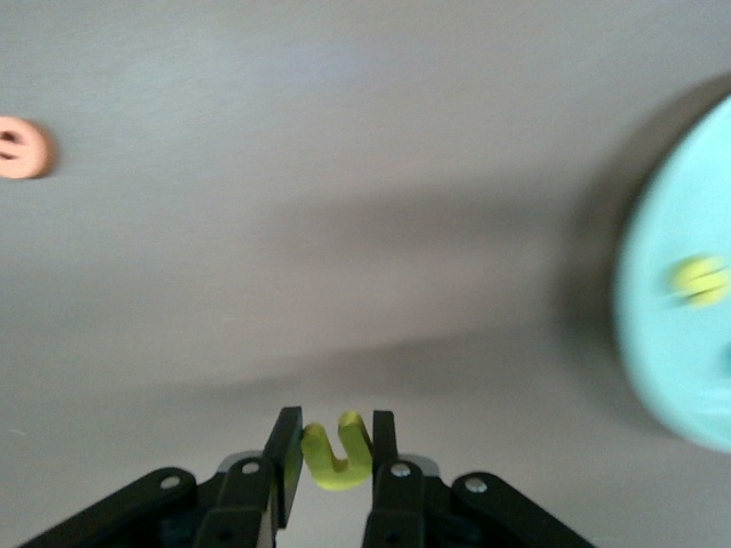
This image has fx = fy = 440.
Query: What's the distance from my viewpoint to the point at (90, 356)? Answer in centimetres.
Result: 22.4 centimetres or so.
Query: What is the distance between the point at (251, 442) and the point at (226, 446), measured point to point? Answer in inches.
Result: Approximately 0.6 inches.
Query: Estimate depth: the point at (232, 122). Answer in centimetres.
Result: 19.7 centimetres, roughly.
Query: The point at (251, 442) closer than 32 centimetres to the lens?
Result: yep
